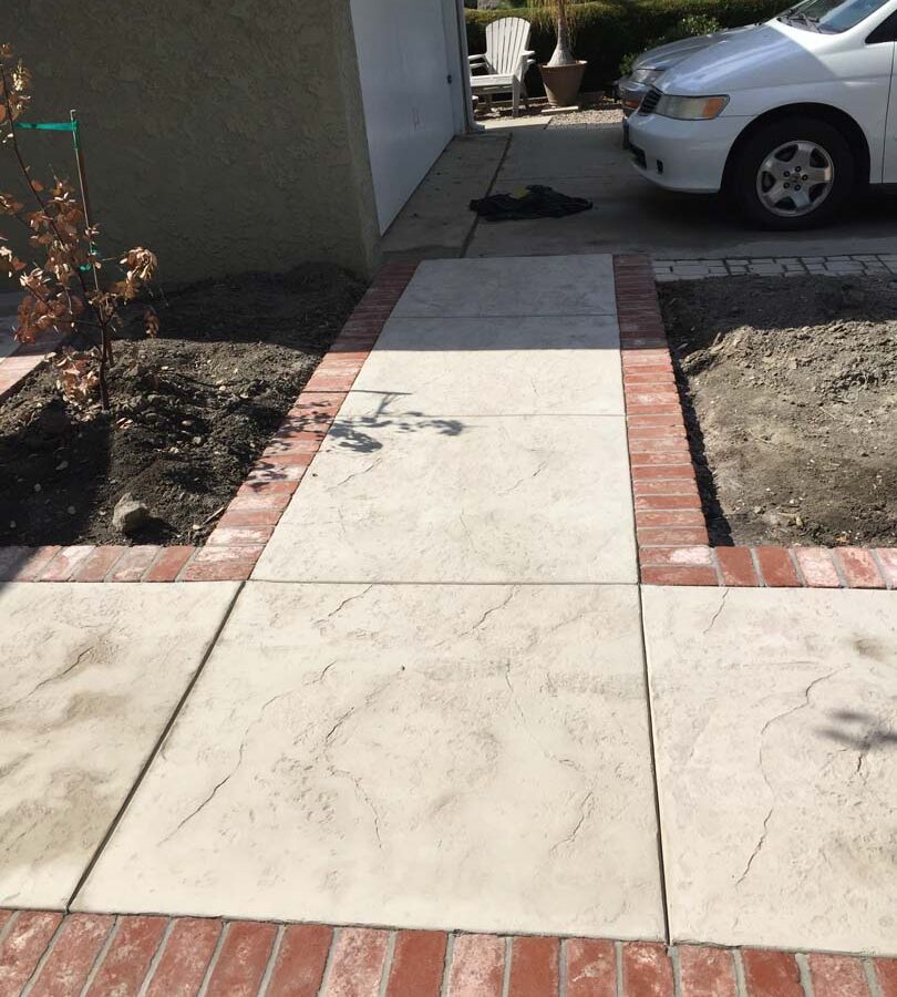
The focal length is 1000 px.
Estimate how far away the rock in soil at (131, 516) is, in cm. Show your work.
Opposite edges: (140, 500), (117, 532)
Actual size ≈ 16.5 cm
Size in pixels = √((140 − 117)² + (532 − 500)²) = 39 px
Depth = focal length × actual size / size in pixels = 1000 × 16.5 / 39 = 423.1 cm
